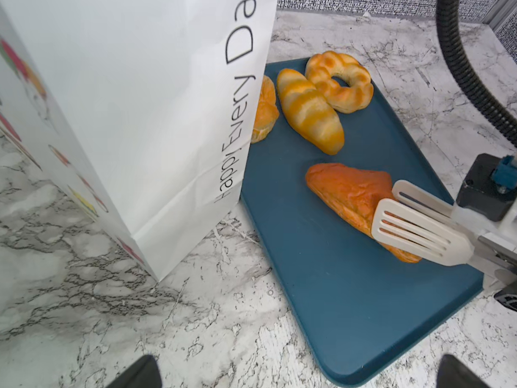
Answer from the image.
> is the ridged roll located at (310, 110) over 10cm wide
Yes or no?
No.
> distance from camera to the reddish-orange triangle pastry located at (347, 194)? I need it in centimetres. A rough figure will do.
31
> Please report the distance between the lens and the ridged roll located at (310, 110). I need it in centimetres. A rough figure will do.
35
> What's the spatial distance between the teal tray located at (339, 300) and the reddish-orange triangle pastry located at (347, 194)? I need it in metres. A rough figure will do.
0.11
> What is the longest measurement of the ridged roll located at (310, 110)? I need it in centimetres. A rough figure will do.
12
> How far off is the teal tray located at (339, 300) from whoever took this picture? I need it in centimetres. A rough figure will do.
30
